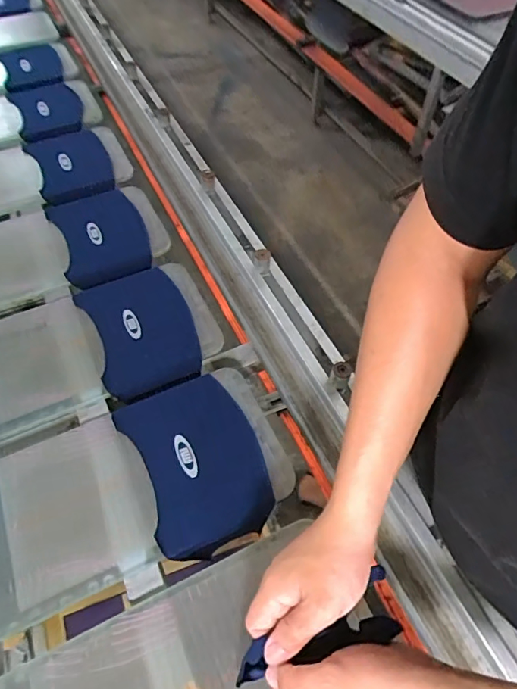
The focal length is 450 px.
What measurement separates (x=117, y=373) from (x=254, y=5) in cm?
219.2

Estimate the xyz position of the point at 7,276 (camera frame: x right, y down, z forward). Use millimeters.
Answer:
(-398, -108, 722)

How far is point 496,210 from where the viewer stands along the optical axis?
286 millimetres

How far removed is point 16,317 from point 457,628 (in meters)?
0.702

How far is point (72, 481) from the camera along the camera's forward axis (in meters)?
0.554

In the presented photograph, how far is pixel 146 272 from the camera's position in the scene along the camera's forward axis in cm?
75.5

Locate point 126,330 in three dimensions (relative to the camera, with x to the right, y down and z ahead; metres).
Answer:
(-0.200, -0.021, 0.689)

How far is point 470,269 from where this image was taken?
0.347 m

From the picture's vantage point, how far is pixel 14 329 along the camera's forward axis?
0.686 m

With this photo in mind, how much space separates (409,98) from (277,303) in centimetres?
218.2

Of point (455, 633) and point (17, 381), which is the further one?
point (17, 381)

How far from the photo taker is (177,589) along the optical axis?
48.5 centimetres

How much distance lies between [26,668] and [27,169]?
0.830 metres

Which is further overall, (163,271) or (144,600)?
(163,271)

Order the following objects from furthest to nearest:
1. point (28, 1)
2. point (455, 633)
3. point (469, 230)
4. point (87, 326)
point (28, 1) → point (87, 326) → point (455, 633) → point (469, 230)

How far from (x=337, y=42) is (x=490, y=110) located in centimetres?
206.5

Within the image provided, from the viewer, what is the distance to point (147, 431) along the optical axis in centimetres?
58.9

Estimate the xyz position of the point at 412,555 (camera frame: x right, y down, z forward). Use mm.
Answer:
(169, 232, 500)

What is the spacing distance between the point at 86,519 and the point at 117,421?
12.3 centimetres

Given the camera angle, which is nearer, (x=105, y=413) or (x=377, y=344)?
(x=377, y=344)

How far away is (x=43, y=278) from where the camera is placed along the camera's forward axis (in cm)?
73.1

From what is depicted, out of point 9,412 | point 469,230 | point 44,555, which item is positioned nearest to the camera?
point 469,230

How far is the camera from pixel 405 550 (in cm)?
50.4
